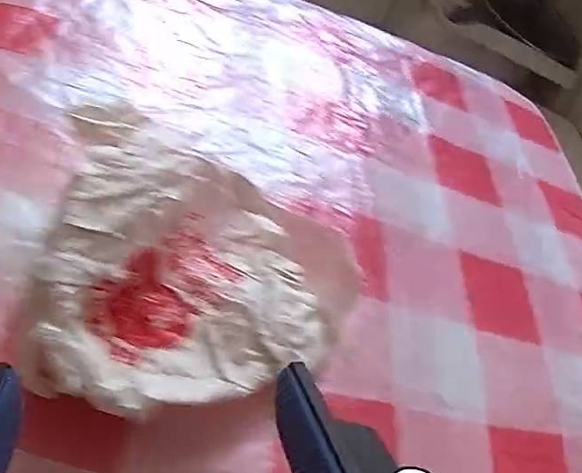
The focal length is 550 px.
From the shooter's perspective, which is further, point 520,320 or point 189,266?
point 520,320

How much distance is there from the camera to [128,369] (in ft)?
0.580

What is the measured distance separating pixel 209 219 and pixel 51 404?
0.108 metres

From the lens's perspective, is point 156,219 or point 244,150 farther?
point 244,150

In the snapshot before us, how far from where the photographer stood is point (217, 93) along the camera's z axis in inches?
13.11

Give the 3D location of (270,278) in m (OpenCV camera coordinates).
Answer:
(-0.009, 0.018, 0.237)

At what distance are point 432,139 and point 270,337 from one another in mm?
241

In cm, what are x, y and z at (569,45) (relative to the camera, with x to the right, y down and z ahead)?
(62.6, -39.2, 103.6)

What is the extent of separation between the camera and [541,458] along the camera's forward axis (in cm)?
24.1

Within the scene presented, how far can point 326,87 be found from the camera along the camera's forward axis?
38.5 centimetres

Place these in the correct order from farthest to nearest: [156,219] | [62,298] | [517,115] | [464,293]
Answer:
[517,115], [464,293], [156,219], [62,298]

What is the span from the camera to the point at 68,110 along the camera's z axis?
0.275 m

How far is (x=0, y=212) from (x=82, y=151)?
5.9 centimetres

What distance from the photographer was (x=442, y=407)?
24.0 centimetres

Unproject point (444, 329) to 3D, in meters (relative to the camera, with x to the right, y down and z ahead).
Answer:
(0.080, 0.046, 0.272)

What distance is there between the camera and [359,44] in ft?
1.493

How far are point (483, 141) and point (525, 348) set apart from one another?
197 millimetres

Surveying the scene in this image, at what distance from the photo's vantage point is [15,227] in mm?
214

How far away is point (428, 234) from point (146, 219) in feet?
0.590

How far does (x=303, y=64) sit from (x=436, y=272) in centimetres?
18.7

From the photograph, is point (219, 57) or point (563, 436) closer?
point (563, 436)

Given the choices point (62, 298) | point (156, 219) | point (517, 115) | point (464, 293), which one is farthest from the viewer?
point (517, 115)

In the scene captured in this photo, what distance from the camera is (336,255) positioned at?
252mm
